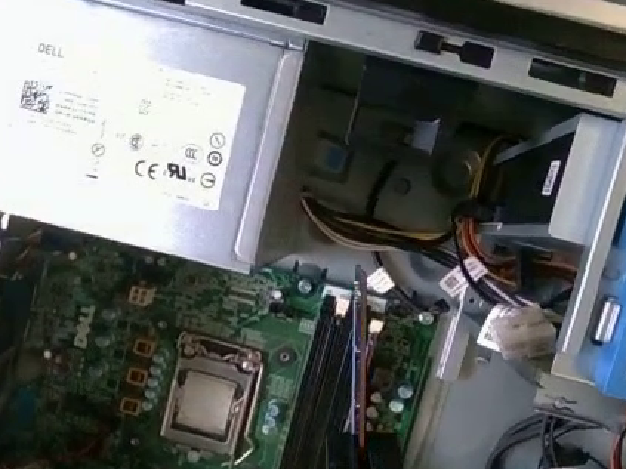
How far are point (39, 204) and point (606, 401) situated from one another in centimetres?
21.0

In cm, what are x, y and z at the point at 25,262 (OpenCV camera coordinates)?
(-15.5, 1.5, 31.3)

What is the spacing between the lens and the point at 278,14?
0.620ft

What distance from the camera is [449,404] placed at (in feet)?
1.157

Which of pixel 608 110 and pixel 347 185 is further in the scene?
pixel 347 185

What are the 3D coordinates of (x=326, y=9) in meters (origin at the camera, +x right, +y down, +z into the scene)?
(0.004, -0.070, 0.186)

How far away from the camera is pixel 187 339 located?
13.44 inches

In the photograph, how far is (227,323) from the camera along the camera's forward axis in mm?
343

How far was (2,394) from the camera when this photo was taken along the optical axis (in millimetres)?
295

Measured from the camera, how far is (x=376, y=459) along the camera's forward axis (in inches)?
5.43

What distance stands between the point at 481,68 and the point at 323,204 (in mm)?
172

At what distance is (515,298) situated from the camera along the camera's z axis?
31.8 cm

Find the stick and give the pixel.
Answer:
[358,357]

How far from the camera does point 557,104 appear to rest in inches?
7.78

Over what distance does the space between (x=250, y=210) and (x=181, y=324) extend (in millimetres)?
169

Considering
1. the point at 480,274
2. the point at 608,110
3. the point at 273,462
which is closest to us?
the point at 608,110

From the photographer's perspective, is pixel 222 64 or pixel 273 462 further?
pixel 273 462

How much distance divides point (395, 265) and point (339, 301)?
0.148 feet
